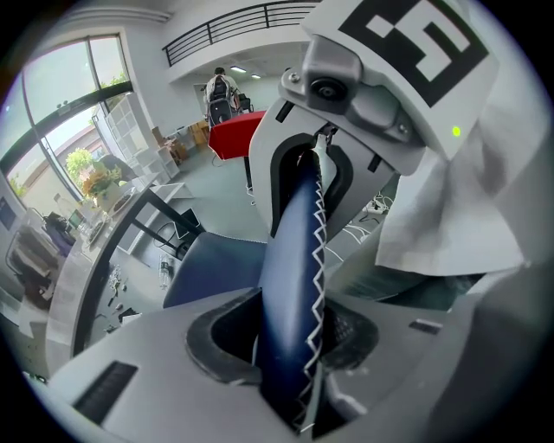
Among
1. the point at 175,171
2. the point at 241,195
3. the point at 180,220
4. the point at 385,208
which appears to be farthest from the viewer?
the point at 175,171

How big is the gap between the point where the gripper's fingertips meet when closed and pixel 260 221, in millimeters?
1094

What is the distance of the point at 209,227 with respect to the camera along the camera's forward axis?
1221mm

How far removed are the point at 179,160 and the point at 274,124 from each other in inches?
155.53

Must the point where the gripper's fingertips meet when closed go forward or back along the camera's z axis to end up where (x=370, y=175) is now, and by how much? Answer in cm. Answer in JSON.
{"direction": "back", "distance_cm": 2.2}

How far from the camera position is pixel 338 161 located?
9.8 cm

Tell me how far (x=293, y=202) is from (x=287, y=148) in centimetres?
4.5

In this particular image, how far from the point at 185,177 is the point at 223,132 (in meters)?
1.707

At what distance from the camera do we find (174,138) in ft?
8.679

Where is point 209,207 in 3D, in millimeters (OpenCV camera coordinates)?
(-794, -169, 1418)

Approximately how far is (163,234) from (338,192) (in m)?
1.748

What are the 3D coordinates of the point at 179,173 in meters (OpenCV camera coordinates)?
(-2.053, -1.011, 2.254)

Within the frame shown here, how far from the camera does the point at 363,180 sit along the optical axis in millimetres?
92

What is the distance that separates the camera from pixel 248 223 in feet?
3.918

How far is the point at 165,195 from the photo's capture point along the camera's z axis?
132.2cm

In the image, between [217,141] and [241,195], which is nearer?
[217,141]

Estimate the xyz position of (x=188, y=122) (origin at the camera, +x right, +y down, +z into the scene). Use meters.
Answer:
(-2.935, -3.263, 3.143)

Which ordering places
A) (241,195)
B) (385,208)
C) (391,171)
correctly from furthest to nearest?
(241,195)
(385,208)
(391,171)

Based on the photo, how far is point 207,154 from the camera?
8.624ft

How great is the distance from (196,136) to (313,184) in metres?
5.165

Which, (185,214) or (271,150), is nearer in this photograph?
(271,150)

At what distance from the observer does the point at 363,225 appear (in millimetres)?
1028

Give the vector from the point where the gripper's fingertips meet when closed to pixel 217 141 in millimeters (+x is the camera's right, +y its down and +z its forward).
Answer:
(-527, -748, 851)

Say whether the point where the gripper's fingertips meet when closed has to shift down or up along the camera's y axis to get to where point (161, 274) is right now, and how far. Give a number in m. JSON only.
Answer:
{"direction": "down", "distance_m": 0.420}

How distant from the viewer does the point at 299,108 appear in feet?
0.260

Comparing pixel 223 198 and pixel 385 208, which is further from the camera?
pixel 223 198

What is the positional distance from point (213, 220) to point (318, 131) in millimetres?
1384
